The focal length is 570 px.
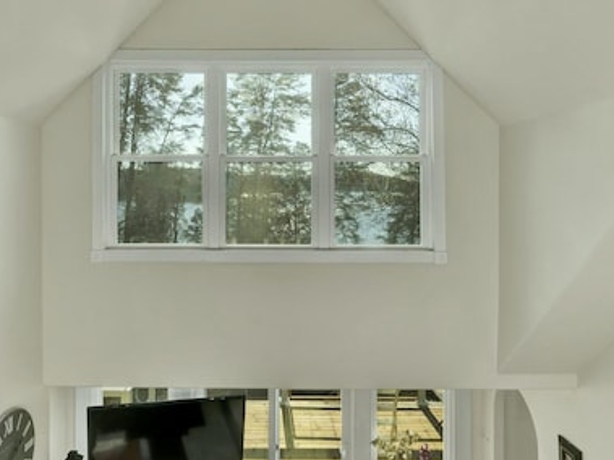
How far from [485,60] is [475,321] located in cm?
149

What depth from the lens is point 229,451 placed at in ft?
11.8

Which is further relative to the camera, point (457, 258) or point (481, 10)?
point (457, 258)

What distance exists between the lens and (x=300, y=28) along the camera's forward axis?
3197 millimetres

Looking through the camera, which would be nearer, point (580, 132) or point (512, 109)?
point (580, 132)

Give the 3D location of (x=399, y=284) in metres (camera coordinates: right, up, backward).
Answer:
(0.53, -0.31, -3.34)

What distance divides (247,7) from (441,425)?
12.6 ft

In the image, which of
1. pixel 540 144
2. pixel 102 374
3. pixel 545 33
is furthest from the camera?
pixel 102 374

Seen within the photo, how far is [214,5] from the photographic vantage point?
10.4 feet

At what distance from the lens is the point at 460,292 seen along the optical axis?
3.34m

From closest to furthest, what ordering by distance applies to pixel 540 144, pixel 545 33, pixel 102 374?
pixel 545 33
pixel 540 144
pixel 102 374

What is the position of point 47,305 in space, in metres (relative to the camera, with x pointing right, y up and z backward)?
(-1.51, -0.44, -3.27)

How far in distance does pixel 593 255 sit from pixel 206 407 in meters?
2.33

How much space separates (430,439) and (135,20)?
13.5 feet

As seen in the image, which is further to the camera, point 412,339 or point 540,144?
point 412,339

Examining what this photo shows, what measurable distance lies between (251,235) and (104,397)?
85.0 inches

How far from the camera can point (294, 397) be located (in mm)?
4889

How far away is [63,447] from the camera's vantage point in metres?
3.89

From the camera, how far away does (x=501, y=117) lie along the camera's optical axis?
3172mm

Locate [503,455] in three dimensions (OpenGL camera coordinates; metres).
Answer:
(1.56, -1.79, -4.75)

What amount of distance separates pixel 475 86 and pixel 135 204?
2071 mm

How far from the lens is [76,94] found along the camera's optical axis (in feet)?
10.5

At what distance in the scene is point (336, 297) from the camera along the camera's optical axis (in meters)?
3.34
